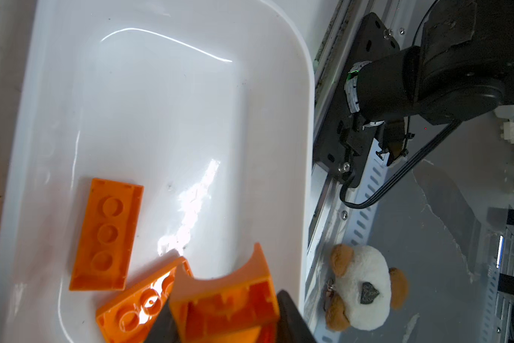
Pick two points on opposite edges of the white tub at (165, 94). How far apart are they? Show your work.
Actual size: about 16.2 cm
Opposite edges: (11, 156), (305, 201)
Apparent size = sqrt((305 - 11)^2 + (201 - 156)^2) = 297 px
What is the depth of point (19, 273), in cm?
10.8
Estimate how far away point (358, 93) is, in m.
0.267
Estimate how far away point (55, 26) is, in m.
0.118
